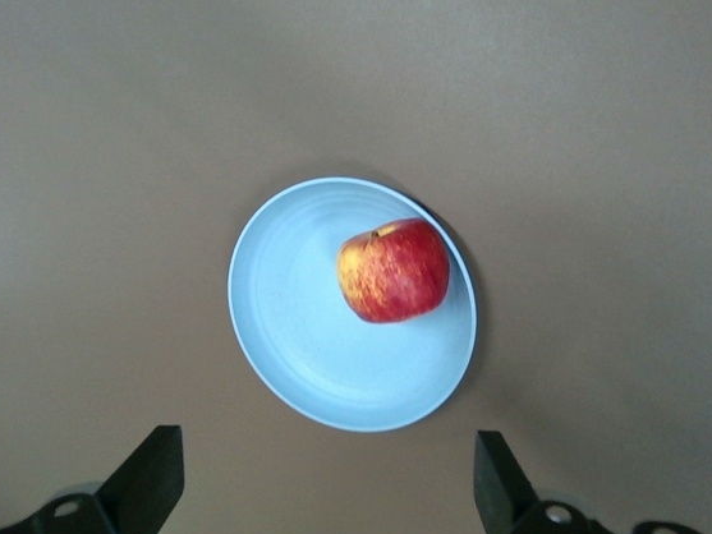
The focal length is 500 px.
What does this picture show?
A red and yellow apple sits on a light blue plate on a plain brownish-grey surface, with two dark gripper fingers at the bottom edge.
For the plate at pixel (306, 344) and the surface at (490, 225), how much farther from the camera is the first?
About 68 mm.
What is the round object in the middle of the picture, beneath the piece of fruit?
It is a plate.
Tell me how far into the scene the surface at (702, 3) sits, measured from the camera.
About 274 mm.
how far is the plate at pixel (306, 344) from the surface at (19, 410) in real life
About 416 mm.
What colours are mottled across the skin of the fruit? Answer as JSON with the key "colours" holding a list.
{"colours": ["red", "yellow"]}
